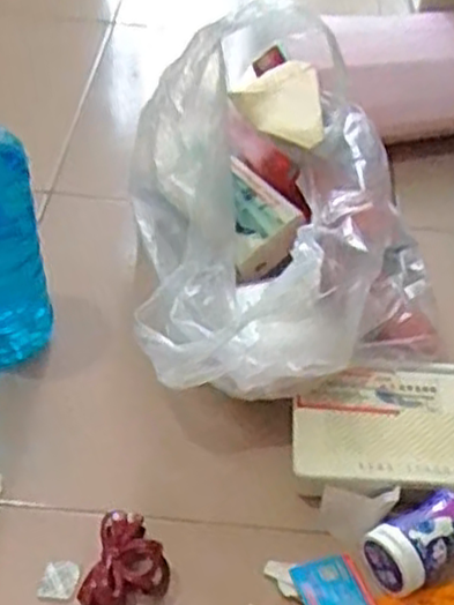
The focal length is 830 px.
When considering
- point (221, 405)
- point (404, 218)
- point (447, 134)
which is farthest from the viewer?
point (447, 134)

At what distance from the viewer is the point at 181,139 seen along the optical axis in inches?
31.73

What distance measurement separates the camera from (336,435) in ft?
2.250

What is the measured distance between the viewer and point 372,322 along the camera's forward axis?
0.756 m

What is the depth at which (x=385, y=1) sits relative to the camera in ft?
4.546

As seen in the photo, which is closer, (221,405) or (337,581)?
(337,581)

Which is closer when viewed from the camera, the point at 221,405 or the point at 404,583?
the point at 404,583

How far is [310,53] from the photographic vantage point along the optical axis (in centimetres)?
100.8

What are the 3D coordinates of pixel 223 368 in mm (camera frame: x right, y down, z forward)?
(-3, 54, 668)

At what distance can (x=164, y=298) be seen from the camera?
2.380 feet

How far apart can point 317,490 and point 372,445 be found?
0.200ft

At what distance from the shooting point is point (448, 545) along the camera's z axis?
0.620m

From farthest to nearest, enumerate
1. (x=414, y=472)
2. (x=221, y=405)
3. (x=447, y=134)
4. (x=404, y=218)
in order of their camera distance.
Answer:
1. (x=447, y=134)
2. (x=404, y=218)
3. (x=221, y=405)
4. (x=414, y=472)

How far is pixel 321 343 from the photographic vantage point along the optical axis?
70.3 cm

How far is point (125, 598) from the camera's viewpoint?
23.66 inches

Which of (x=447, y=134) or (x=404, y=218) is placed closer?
(x=404, y=218)

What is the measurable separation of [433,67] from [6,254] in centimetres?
60.5

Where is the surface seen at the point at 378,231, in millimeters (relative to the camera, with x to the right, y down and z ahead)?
(143, -67, 779)

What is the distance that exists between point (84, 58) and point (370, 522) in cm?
97.2

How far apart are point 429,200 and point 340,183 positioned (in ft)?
0.617

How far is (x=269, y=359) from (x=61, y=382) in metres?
0.201

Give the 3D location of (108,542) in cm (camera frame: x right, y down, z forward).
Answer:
(-9.0, 18.2, 63.0)

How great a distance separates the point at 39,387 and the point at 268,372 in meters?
0.217
